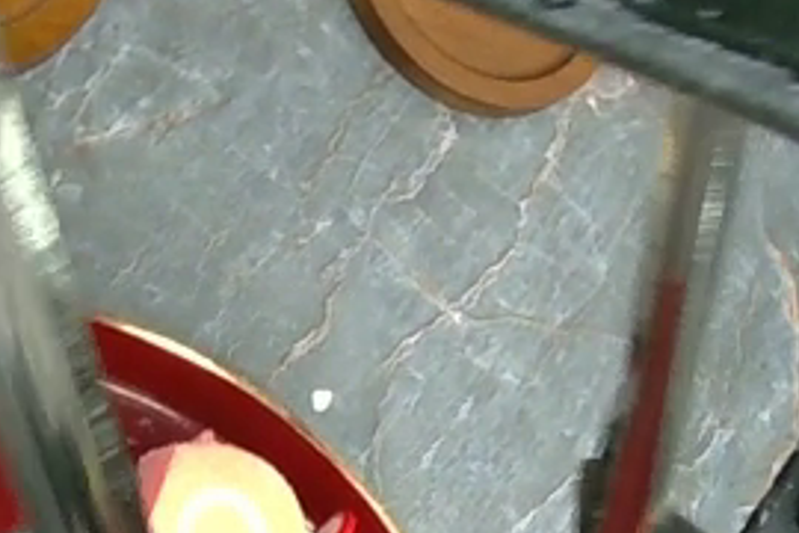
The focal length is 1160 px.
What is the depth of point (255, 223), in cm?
35.7
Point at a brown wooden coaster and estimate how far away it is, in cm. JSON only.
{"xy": [477, 63], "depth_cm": 39.4}
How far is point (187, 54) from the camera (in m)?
0.35
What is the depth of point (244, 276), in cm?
35.3
